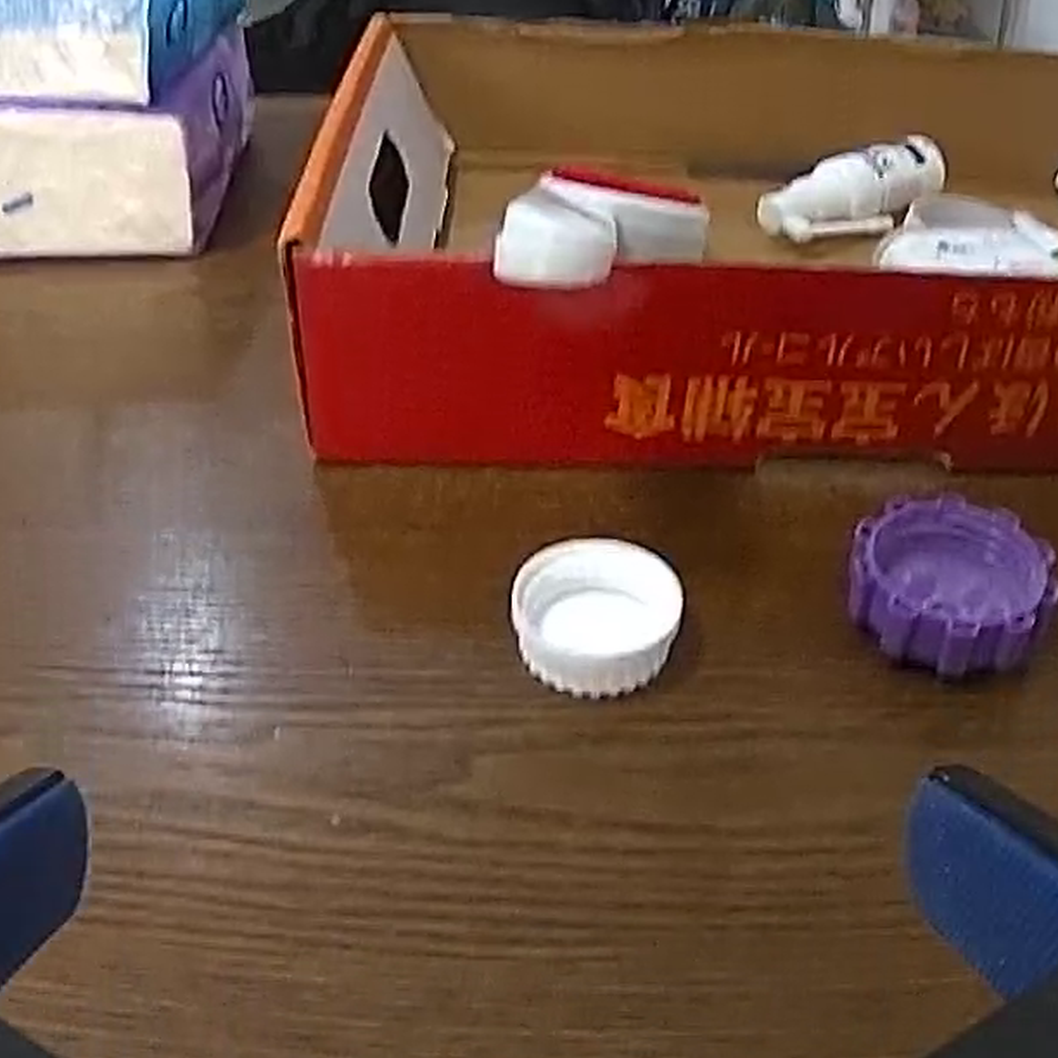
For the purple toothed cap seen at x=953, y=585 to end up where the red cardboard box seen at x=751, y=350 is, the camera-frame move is 48 millimeters to the left, 62 millimeters up and 28 millimeters forward.
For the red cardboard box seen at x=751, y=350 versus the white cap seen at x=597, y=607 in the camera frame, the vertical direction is up.
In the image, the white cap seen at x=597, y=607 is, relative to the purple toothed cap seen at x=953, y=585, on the left.
